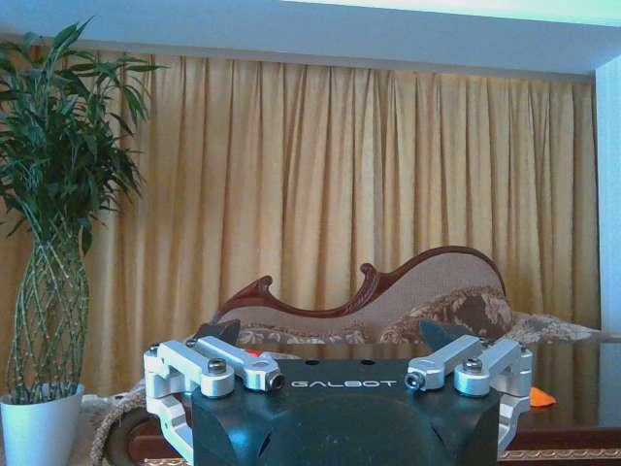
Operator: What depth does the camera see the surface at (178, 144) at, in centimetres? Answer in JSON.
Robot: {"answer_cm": 256.1}
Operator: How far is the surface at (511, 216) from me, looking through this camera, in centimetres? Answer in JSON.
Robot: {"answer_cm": 282.6}
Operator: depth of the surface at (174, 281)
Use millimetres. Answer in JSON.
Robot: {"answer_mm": 2540}
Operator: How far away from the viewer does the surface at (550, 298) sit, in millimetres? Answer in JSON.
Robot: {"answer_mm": 2834}
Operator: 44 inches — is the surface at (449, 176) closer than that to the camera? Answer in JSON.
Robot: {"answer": false}
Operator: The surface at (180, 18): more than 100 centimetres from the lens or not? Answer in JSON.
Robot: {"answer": true}
